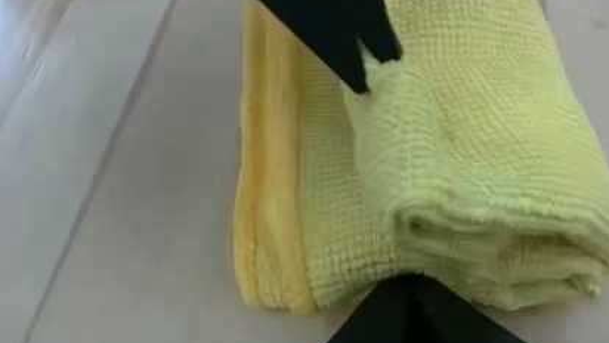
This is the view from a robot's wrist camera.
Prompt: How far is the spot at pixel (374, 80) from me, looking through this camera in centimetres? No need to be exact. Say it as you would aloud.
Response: ten centimetres

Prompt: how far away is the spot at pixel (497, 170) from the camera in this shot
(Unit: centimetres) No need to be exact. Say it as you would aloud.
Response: nine centimetres

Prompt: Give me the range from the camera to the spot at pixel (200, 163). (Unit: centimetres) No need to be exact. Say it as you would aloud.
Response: fifteen centimetres

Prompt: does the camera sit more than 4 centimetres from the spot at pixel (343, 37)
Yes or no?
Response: yes

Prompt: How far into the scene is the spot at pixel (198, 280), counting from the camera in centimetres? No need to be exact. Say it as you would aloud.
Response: thirteen centimetres

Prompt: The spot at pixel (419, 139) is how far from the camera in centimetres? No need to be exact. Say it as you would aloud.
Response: nine centimetres

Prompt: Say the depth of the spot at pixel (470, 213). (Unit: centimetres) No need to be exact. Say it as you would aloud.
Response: eight centimetres

